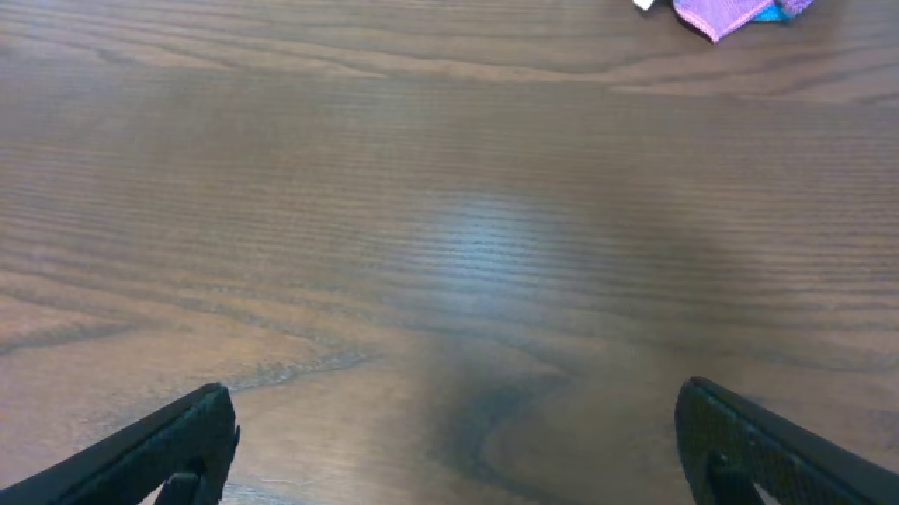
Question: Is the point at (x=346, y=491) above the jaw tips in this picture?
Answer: no

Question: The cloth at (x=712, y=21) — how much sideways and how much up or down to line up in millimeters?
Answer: right by 172, up by 85

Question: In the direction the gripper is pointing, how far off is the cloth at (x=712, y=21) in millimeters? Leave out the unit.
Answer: 258

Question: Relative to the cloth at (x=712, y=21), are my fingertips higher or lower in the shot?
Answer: lower

